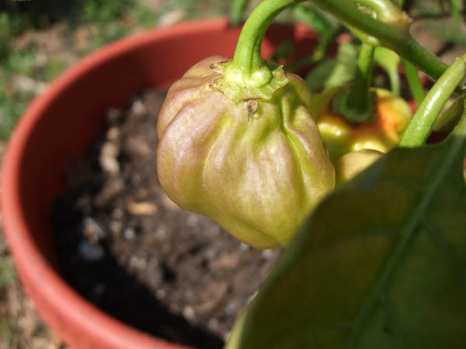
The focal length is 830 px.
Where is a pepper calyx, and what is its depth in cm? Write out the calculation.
Location: (248, 82)
Edge pixels: (213, 81), (287, 81)
Size in the image = 287 - 213 = 74 px
True size ≈ 2.0 cm
Distance from the camera = focal length * true size / size in the image = 830 * 2.0 / 74 = 22.4 cm
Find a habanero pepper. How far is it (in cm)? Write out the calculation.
Location: (364, 132)
Edge pixels: (321, 136), (411, 115)
Size in the image = sqrt((411 - 321)^2 + (136 - 115)^2) = 92 px
True size ≈ 3.0 cm
Distance from the camera = focal length * true size / size in the image = 830 * 3.0 / 92 = 27.1 cm
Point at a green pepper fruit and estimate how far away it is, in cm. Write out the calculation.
Location: (242, 153)
Edge pixels: (171, 87), (307, 214)
Size in the image = sqrt((307 - 171)^2 + (214 - 87)^2) = 186 px
True size ≈ 5.1 cm
Distance from the camera = focal length * true size / size in the image = 830 * 5.1 / 186 = 22.8 cm
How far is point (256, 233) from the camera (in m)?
0.228
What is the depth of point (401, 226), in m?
0.202
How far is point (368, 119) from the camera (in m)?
0.276
